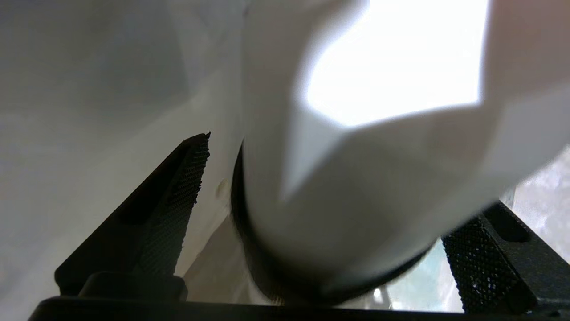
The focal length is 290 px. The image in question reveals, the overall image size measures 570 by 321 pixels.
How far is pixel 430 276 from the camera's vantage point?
24.8cm

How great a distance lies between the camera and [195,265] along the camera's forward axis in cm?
23.5

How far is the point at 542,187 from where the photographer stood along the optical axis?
306 millimetres

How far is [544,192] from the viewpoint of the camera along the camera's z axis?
30.3 cm

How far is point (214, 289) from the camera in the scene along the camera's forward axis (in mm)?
227

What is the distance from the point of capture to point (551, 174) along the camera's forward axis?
31.6 centimetres

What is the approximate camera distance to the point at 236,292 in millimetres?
225

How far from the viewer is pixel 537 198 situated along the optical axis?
11.75 inches
